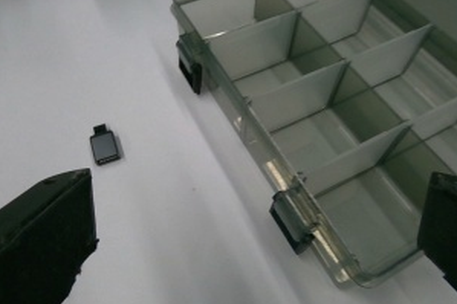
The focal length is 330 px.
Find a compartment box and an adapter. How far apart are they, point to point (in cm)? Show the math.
Compartment box: at (358, 115), depth ≈ 19.0 cm
Adapter: at (104, 147), depth ≈ 19.5 cm
Offset in the image plane ≈ 14.8 cm
Depth offset = 19.5 - 19.0 = 0.5 cm
Total distance = √(offset in the image plane² + depth offset²) = √(14.8² + 0.5²) = 14.8 cm
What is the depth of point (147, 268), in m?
0.167
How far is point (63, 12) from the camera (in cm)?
26.6
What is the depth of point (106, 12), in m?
0.266
